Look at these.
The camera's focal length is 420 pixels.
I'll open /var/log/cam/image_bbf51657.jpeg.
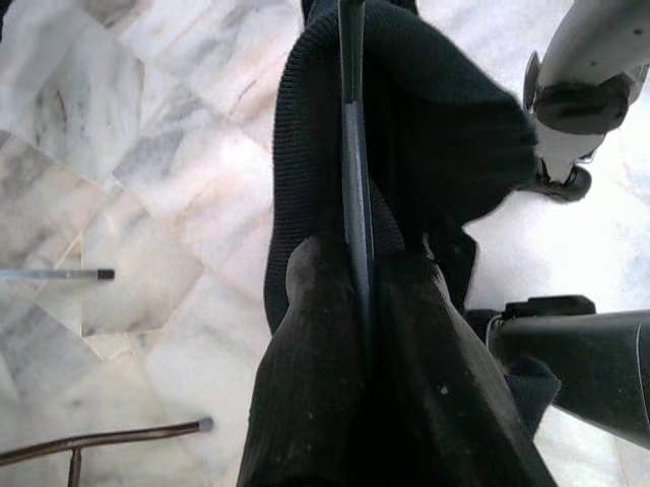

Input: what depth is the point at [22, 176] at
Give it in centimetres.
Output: Depth: 101.8 cm.
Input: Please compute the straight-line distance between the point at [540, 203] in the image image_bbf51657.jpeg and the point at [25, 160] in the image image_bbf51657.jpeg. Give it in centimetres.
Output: Best guess: 117.7 cm.
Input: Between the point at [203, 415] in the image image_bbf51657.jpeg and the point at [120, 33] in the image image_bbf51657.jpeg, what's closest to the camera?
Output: the point at [203, 415] in the image image_bbf51657.jpeg
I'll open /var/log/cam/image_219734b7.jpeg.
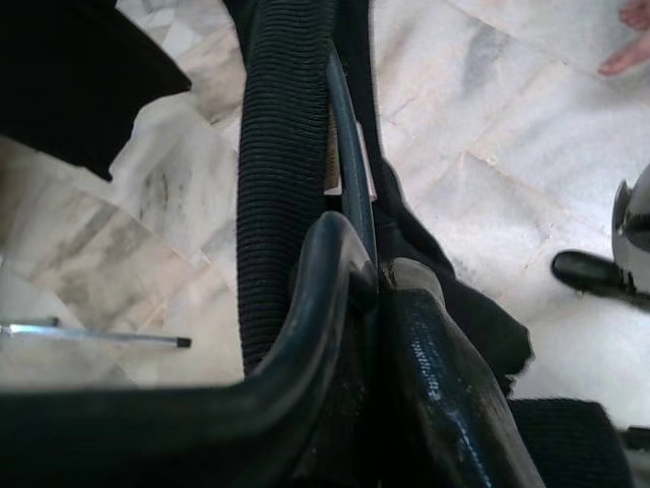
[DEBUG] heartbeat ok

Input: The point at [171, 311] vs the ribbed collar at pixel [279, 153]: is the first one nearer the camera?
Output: No
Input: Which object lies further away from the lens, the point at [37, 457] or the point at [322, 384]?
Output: Probably the point at [322, 384].
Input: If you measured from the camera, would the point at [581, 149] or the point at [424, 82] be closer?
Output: The point at [581, 149] sits closer.
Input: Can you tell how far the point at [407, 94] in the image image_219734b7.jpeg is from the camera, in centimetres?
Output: Looks like 98.5 cm.
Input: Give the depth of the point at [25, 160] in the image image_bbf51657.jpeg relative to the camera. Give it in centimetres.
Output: I'd say 102.0 cm.
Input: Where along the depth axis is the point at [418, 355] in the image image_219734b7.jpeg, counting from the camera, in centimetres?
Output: 6.5 cm.
